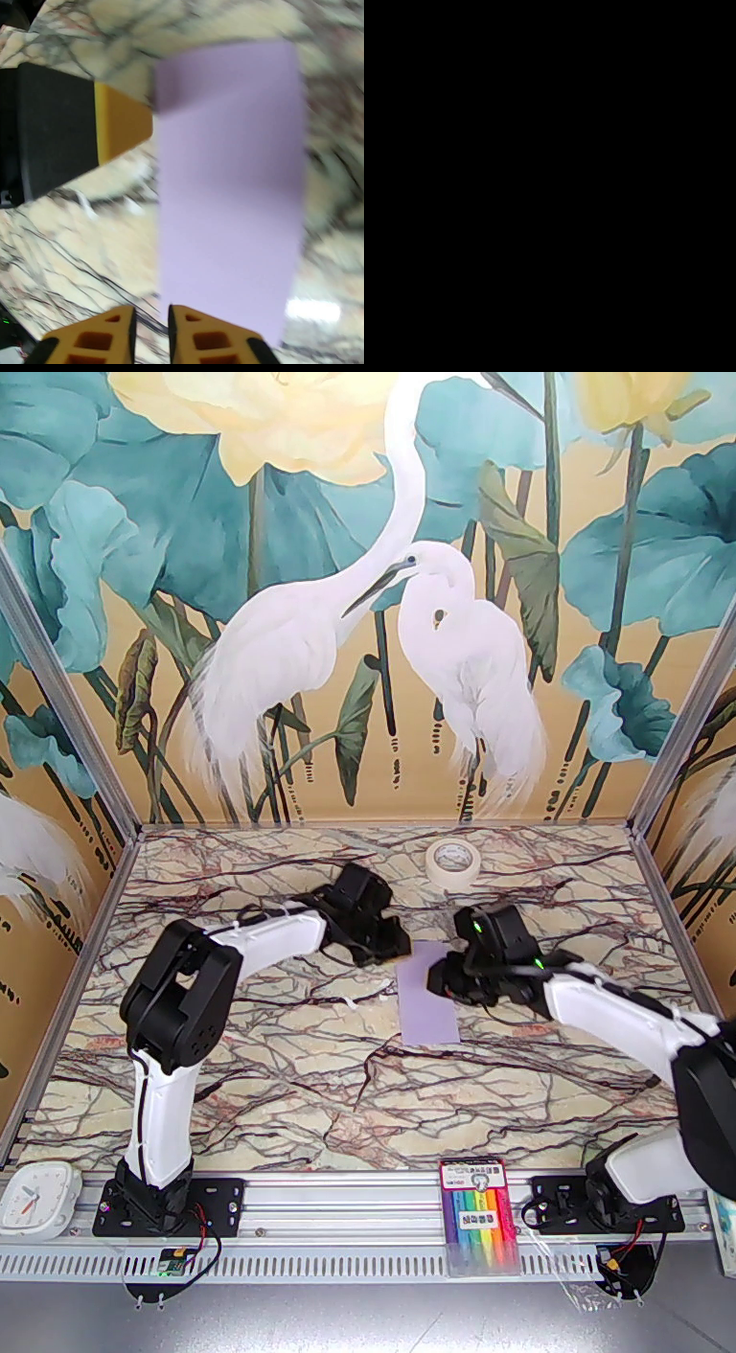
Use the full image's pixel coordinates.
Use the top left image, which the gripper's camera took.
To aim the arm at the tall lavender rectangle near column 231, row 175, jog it 1.7 inches right and 0.2 inches up.
